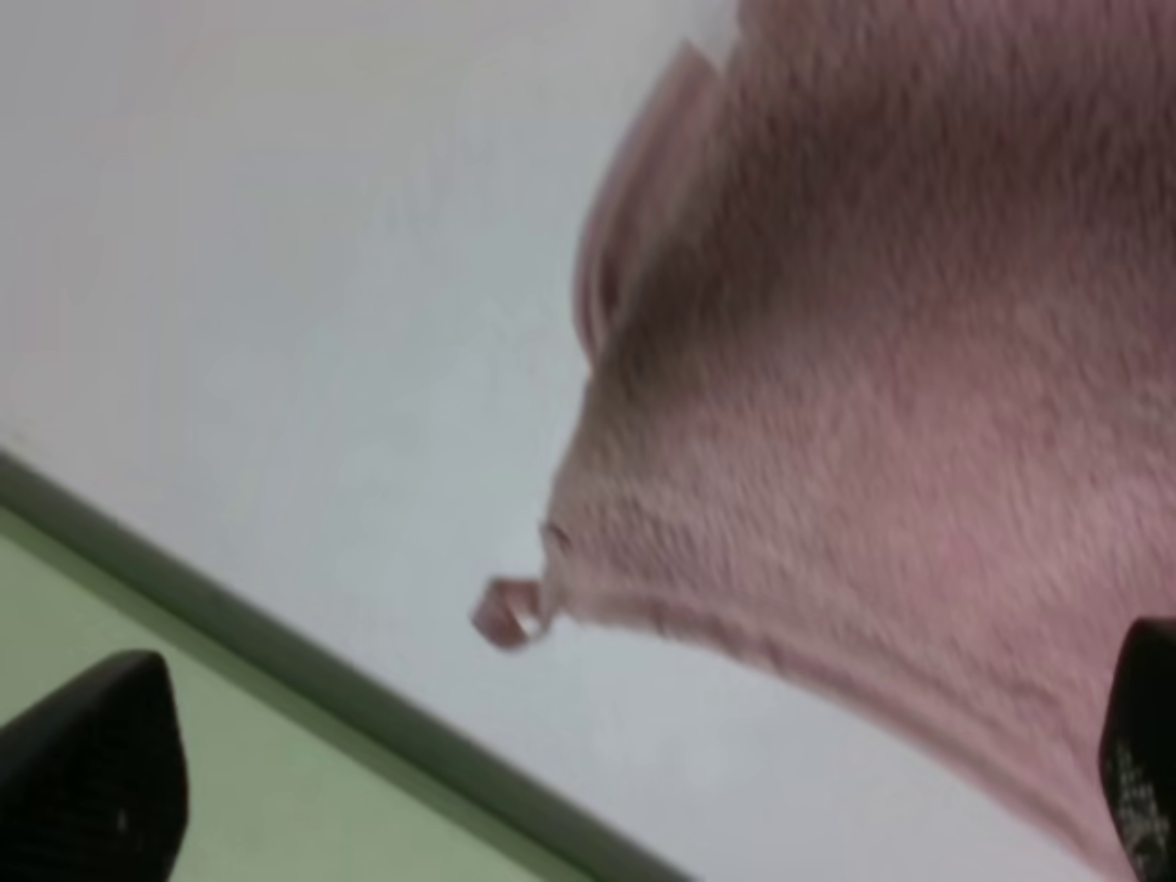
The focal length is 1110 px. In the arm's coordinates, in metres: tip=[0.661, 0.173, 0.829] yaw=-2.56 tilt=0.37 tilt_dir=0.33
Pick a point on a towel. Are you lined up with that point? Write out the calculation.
Towel: at (882, 368)
Where the gripper would land: (772, 490)
Error right in the image: about 0.017 m
Error up in the image: about 0.024 m
Image right, in the arm's axes = (cos(yaw), sin(yaw)) = (cos(-2.56), sin(-2.56)) = (-0.836, -0.549)
Image up, in the arm's axes = (-sin(yaw), cos(yaw)) = (0.549, -0.836)
Move = error right * image right + error up * image up = 0.017 * (-0.836, -0.549) + 0.024 * (0.549, -0.836) = (-0.001, -0.029) m
New position = tip + move = (0.661, 0.173) + (-0.001, -0.029) = (0.660, 0.144) m
Length of the move = sqrt((-0.001)^2 + (-0.029)^2) = 0.029 m
Lined up (within 0.02 m)? 0.029 >= 0.02, so no
